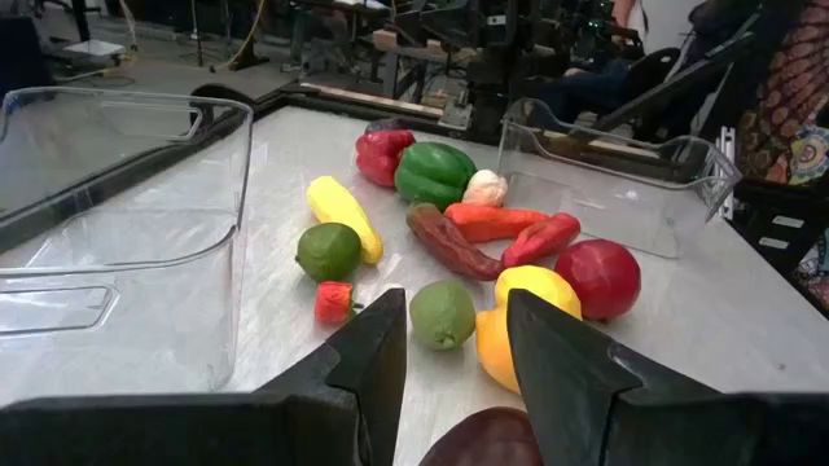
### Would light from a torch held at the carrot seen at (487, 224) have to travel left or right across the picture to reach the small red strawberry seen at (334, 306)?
Left.

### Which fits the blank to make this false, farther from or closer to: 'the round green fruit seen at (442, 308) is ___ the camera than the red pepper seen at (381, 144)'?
Farther from.

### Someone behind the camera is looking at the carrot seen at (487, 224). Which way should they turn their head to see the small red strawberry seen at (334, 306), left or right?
Left.

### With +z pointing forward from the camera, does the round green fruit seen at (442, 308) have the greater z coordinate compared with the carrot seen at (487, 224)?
No.

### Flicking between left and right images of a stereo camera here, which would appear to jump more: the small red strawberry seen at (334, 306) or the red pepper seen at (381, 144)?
The small red strawberry.

